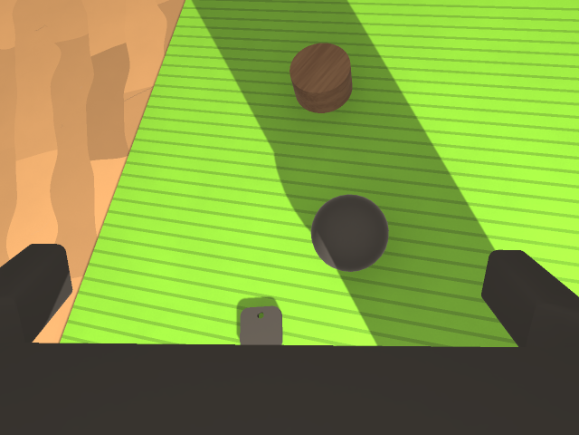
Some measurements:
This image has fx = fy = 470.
Question: Do you think the cylinder at (321, 77) or the ball at (349, 233) is closer to the camera? Reply in plain English.
Answer: Looking at the cylinder at (321, 77) and the ball at (349, 233), the camera sits closer to the ball.

Question: Point (396, 295) — depth? A rough figure will do. Reply in plain English.
Answer: The depth at point (396, 295) is 27 cm.

Question: Which is closer: point (323, 27), the key at (261, 326)? Reply in plain English.
Answer: For point (323, 27) versus the key at (261, 326), closer to the camera is the key at (261, 326).

Question: Camera distance of point (521, 150)? A rough figure will do. Reply in plain English.
Answer: The depth of point (521, 150) is 29 cm.

Question: How far back is point (81, 51) relative to point (70, 197), as seen by the camera? A rough figure will do. Reply in plain English.
Answer: The range offset of point (81, 51) beyond point (70, 197) is 5 cm.

Question: What's the 3D distance point (81, 51) to the ball at (349, 233)? A rough figure will do. Reply in plain English.
Answer: Point (81, 51) and the ball at (349, 233) are 28 cm apart.

Question: How far off is point (414, 69) from whoever took this picture? A rough figure will do. Reply in plain English.
Answer: From the viewpoint of this photo, point (414, 69) is 32 cm away.

